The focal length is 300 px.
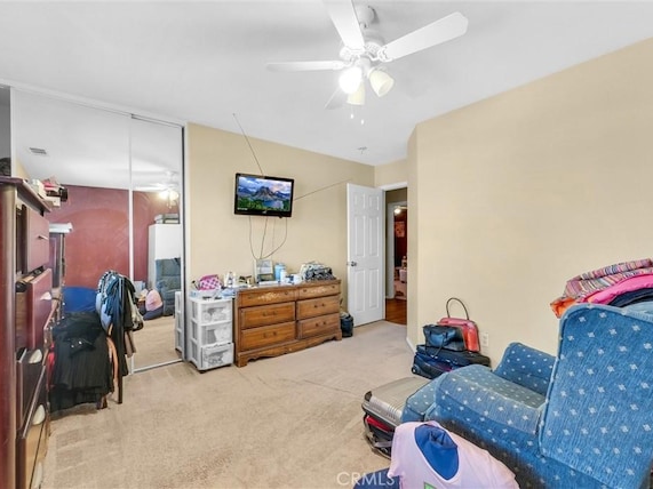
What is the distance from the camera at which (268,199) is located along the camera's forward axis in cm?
361

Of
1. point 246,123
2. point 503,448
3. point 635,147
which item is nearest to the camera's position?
point 503,448

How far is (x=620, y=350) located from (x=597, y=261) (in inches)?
65.5

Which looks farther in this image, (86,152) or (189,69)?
(86,152)

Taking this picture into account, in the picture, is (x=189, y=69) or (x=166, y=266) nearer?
(x=189, y=69)

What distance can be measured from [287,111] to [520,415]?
9.39ft

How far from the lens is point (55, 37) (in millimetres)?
1846

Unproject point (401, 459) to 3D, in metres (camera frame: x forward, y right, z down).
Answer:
(1.10, 0.27, 0.78)

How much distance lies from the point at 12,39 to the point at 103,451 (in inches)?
103

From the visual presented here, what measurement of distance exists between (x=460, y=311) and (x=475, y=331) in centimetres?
24

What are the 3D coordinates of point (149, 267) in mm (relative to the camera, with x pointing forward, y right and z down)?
(3008, -1784, 236)

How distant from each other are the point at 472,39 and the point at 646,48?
3.71ft

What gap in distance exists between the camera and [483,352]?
2774 mm

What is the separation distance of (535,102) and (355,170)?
261 centimetres

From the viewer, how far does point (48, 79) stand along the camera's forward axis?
2309mm

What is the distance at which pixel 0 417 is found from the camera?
894 mm

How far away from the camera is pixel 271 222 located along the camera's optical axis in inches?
151

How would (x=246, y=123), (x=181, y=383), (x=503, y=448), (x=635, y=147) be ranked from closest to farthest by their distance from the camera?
(x=503, y=448)
(x=635, y=147)
(x=181, y=383)
(x=246, y=123)

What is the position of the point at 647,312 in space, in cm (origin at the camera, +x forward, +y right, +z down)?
(91, 97, 20)

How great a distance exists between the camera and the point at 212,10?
1.65 metres

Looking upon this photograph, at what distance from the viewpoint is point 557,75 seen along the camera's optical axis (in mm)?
2310

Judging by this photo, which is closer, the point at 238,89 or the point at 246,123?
the point at 238,89

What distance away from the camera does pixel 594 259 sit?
2.17m
